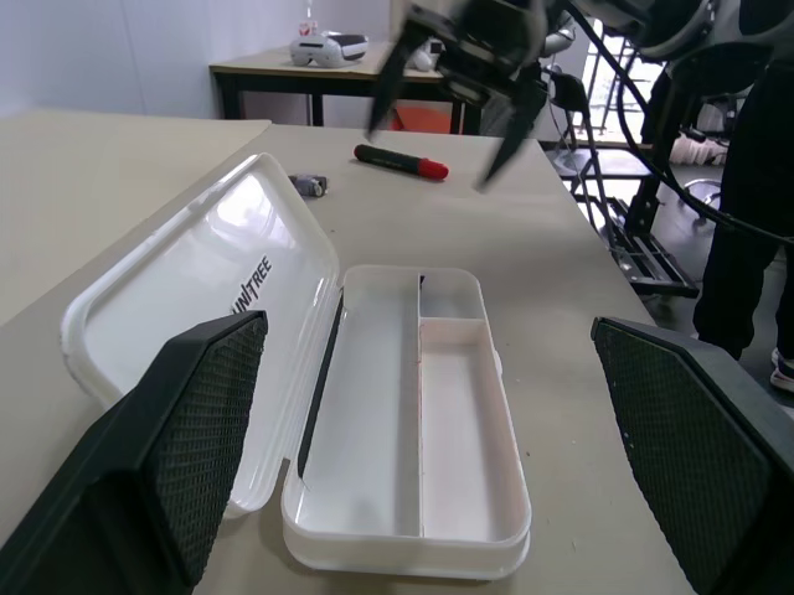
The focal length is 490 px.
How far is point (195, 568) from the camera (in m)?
0.068
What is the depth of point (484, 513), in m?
0.190
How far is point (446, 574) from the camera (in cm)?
16.7
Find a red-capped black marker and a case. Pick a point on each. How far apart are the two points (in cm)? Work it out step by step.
Red-capped black marker: at (410, 164), depth: about 56.0 cm
Case: at (379, 397), depth: about 24.3 cm
Offset across the image: about 20.3 cm
Depth offset = 56.0 - 24.3 = 31.7 cm
Distance = sqrt(offset across the image^2 + depth offset^2) = sqrt(20.3^2 + 31.7^2) = 37.6 cm
